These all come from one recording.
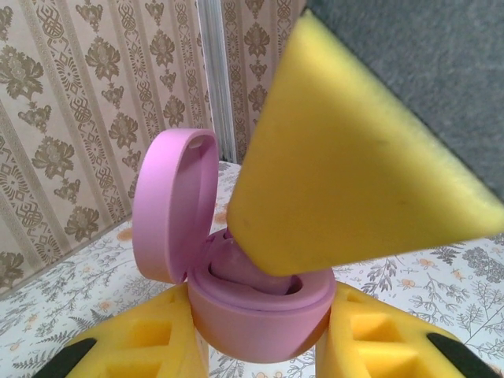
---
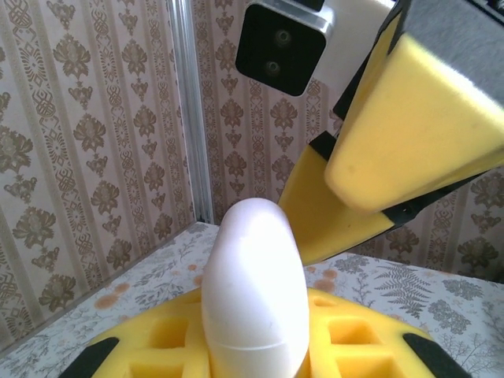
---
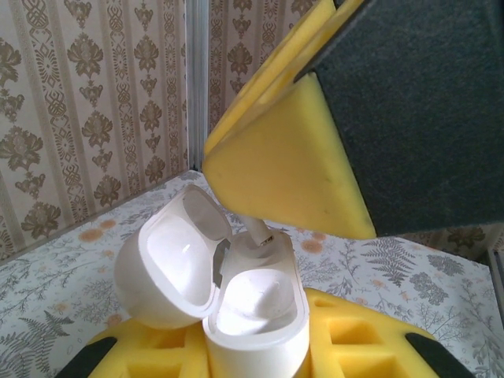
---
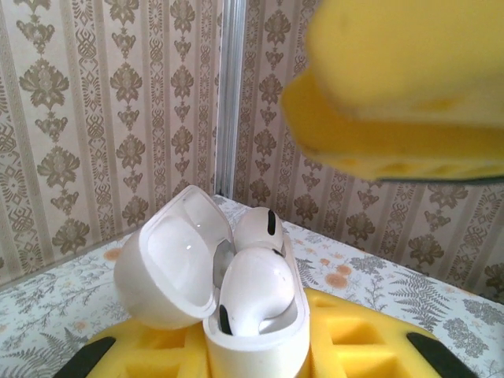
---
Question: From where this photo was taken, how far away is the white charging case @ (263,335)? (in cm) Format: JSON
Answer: {"value_cm": 5.3}

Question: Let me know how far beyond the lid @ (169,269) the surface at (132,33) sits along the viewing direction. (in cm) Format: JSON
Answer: {"value_cm": 50.2}

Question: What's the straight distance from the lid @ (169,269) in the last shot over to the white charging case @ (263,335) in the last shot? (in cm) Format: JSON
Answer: {"value_cm": 2.0}

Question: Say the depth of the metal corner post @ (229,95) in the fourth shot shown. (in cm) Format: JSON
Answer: {"value_cm": 79.5}

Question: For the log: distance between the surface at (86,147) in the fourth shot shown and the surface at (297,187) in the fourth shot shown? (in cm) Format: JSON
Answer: {"value_cm": 47.8}

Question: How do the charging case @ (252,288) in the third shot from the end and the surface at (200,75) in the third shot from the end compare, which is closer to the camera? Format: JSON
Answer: {"value": "charging case @ (252,288) in the third shot from the end"}

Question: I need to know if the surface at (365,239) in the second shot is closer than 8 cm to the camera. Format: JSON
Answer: {"value": false}

